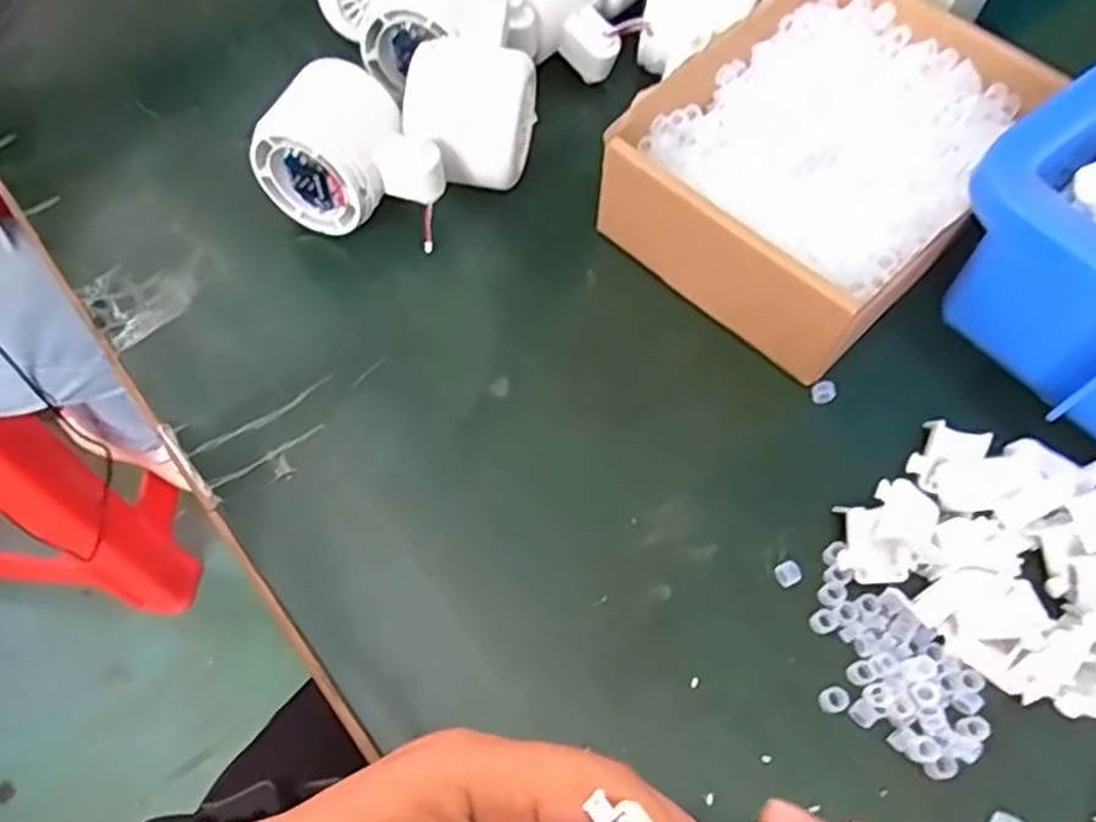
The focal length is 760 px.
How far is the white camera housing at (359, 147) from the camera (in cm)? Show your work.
Edges: (297, 74), (431, 208)
Real size: about 8.8 cm
Apparent size = sqrt((431 - 297)^2 + (208 - 74)^2) = 190 px
Depth = focal length * real size / apparent size = 760 * 8.8 / 190 = 35.2 cm
